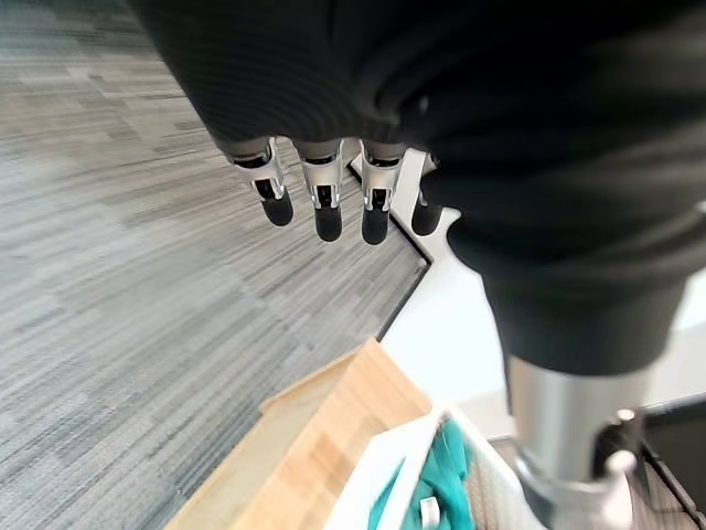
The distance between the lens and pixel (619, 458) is 0.072 meters.
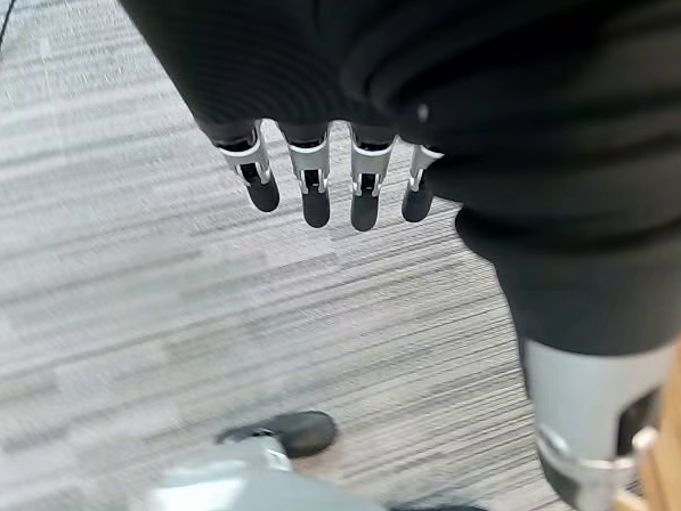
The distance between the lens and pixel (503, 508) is 0.506 meters.
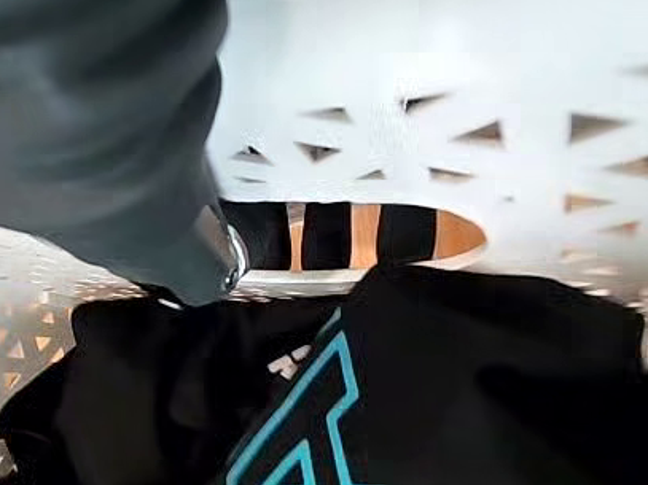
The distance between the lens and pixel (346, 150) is 0.076 meters.
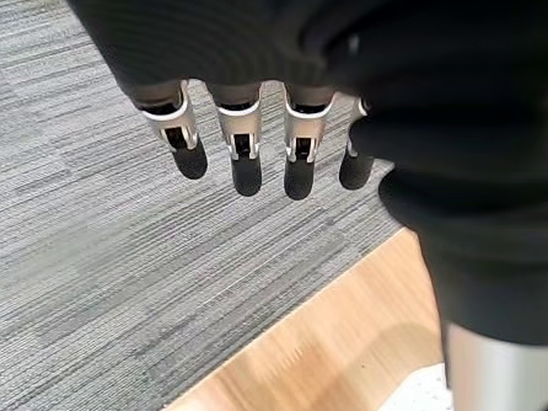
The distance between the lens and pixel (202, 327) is 0.626 meters.
